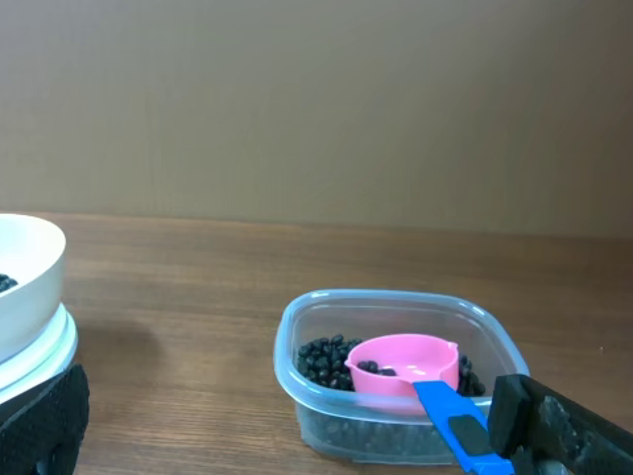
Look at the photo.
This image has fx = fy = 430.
**Question:** what's the gap in depth from the point at x=489, y=292 to the point at x=89, y=136
**Answer:** Something like 0.085m.

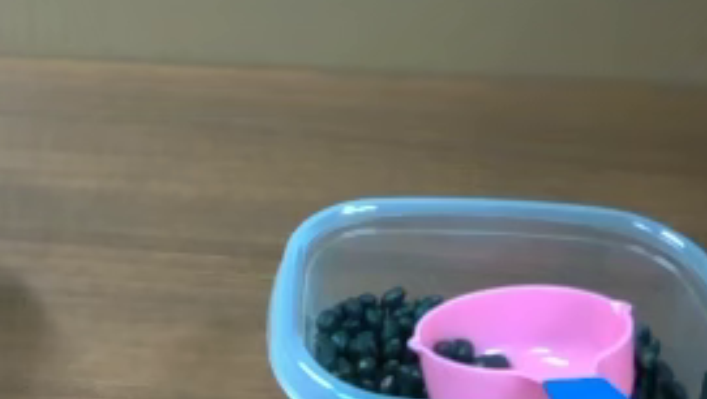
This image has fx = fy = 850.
**Question:** what's the gap in depth from the point at x=491, y=290 to the point at x=577, y=71
**Answer:** Something like 0.303m.

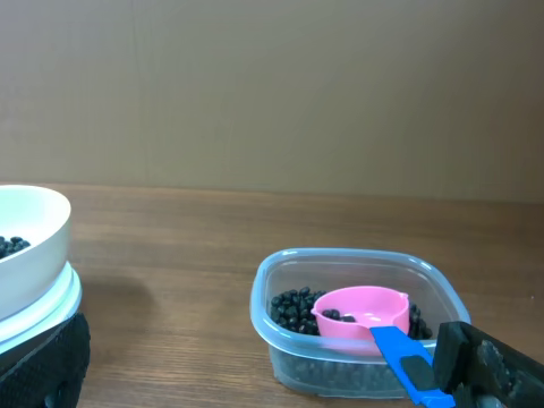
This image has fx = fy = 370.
**Question:** what's the gap in depth from the point at x=268, y=370 to the point at x=290, y=27
**Answer:** Something like 0.221m.

